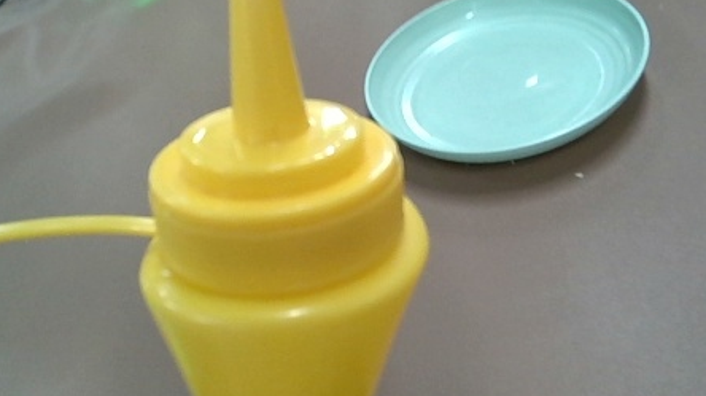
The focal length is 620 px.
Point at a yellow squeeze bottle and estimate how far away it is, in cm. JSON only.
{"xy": [287, 256], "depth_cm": 6.7}
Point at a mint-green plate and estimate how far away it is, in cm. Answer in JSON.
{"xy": [509, 69], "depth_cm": 45.3}
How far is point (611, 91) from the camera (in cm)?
39.8
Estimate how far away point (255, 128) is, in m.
0.07
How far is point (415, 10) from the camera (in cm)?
56.7
